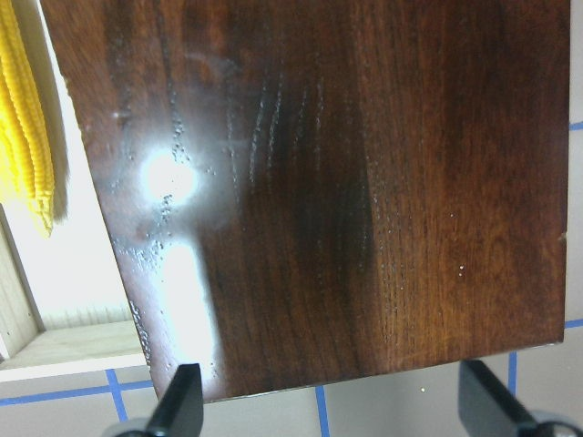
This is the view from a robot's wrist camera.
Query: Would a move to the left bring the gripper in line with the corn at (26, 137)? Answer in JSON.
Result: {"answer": true}
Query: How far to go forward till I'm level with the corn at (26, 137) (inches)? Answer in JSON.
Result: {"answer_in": 4.5}
